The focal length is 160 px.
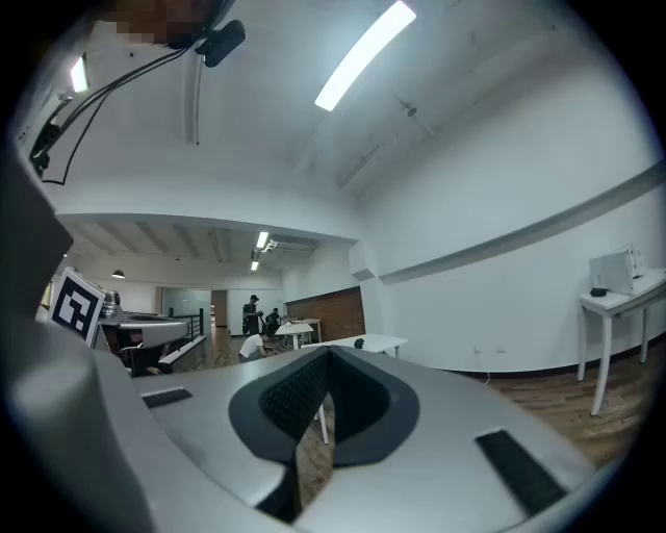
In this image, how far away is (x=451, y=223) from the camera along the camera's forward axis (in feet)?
4.91

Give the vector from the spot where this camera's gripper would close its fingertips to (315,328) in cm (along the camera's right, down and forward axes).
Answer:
(-50.9, 172.9, 415.3)

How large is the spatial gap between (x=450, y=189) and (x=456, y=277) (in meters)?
1.03

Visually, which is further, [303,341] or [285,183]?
[303,341]

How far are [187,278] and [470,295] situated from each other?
7.92 m

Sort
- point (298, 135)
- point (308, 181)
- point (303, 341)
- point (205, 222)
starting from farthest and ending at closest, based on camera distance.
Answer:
point (303, 341) → point (308, 181) → point (298, 135) → point (205, 222)

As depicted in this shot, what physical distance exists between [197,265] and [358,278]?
6.29 meters

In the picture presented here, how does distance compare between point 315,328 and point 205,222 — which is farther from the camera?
point 315,328

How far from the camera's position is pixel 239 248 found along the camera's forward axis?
15.534ft

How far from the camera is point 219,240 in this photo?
406.9cm

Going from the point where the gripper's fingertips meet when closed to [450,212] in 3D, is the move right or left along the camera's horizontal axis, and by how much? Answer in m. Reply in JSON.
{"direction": "right", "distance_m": 1.325}

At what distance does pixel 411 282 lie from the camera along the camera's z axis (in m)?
2.09

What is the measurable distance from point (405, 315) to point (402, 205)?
1.59 meters

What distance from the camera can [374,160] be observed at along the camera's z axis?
2.05 metres

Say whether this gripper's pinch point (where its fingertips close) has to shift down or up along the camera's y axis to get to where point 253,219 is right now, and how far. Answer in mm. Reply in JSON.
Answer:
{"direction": "up", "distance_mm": 602}

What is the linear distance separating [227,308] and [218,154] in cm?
578.0

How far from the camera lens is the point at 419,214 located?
1817 mm

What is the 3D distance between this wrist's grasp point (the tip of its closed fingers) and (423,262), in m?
2.03

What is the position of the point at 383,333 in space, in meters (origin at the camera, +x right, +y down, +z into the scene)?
(0.737, 1.015, 2.180)

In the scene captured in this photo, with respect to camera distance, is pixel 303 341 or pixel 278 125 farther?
pixel 303 341

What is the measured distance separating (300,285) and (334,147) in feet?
13.49

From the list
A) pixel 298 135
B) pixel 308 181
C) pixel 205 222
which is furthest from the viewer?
pixel 308 181

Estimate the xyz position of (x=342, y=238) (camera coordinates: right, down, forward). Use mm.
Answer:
(138, -418, 2419)

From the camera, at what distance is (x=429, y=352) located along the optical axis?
5.718ft

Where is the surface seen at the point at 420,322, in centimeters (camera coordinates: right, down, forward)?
(117.9, 76.8, 190.7)

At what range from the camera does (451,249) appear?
1.51 meters

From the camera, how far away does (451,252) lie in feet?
4.96
